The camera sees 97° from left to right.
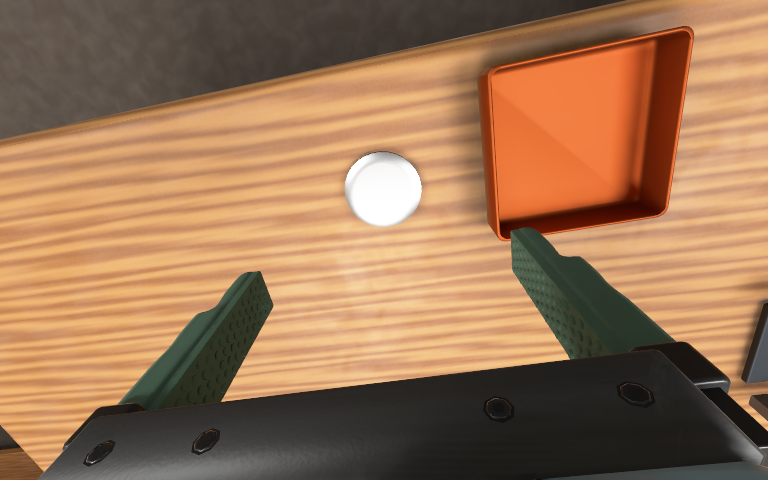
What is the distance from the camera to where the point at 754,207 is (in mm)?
292

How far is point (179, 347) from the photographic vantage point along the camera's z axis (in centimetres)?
10.9

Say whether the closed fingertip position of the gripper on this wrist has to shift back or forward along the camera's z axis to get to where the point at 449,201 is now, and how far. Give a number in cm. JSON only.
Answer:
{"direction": "forward", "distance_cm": 14.5}

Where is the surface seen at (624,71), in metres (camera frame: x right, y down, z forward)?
(0.178, -0.125, 0.250)

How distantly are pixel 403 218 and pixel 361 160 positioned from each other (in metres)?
0.062

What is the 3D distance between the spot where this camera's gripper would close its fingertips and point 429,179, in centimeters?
15.7

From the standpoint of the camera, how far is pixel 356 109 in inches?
10.56

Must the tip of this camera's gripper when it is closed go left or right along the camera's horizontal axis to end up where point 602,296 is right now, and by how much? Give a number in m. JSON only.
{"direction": "right", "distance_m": 0.059}

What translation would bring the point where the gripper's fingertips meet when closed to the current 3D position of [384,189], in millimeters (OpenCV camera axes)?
(0, -56, 135)

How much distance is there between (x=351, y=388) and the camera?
64 millimetres

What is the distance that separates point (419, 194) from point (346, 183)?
6.3cm

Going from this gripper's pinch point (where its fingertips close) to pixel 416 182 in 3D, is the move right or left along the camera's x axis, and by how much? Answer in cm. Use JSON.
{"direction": "right", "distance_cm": 2.7}

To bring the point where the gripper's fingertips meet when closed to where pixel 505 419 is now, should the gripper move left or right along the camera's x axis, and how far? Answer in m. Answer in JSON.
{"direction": "right", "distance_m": 0.018}

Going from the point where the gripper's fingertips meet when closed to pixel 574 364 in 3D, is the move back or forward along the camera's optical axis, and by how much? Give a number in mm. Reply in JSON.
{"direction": "back", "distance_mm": 93}

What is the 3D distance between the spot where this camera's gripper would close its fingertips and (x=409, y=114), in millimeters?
164

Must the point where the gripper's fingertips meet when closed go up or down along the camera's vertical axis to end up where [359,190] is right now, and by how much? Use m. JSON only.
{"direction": "up", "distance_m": 0.056}

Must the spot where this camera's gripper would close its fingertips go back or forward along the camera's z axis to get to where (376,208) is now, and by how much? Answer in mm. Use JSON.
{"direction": "forward", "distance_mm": 142}

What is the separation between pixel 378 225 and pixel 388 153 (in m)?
0.064

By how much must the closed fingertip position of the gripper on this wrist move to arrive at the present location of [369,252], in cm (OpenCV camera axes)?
(-1.4, -0.2, 16.7)

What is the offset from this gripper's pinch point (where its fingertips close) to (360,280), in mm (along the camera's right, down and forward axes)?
(-23, 26, 180)
